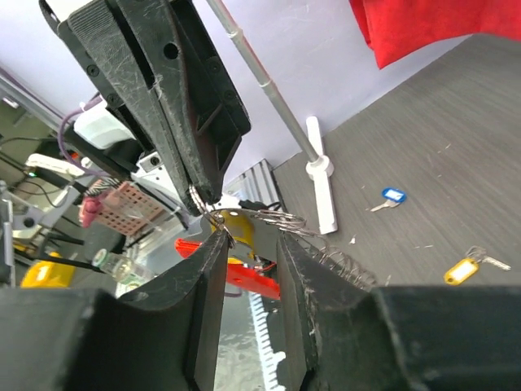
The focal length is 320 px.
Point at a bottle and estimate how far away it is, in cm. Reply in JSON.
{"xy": [129, 273], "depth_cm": 80.7}
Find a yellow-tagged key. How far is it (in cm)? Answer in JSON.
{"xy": [467, 266], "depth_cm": 44.5}
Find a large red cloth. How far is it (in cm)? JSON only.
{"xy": [396, 28], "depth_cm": 54.1}
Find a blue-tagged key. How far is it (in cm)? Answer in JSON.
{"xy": [393, 195], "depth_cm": 58.1}
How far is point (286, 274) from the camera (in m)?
0.10
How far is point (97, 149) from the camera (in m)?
0.50
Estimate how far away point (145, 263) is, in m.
0.97
